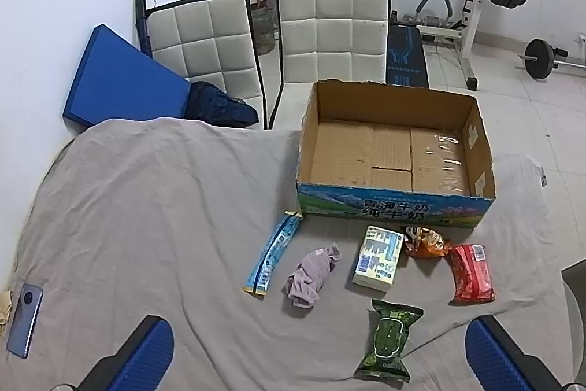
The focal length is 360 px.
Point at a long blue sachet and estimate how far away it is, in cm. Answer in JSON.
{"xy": [273, 253], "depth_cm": 57.5}
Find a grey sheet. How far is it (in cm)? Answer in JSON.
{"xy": [132, 213], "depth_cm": 61.8}
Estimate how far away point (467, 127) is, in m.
0.666
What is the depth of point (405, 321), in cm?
48.7
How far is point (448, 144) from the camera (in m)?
0.695
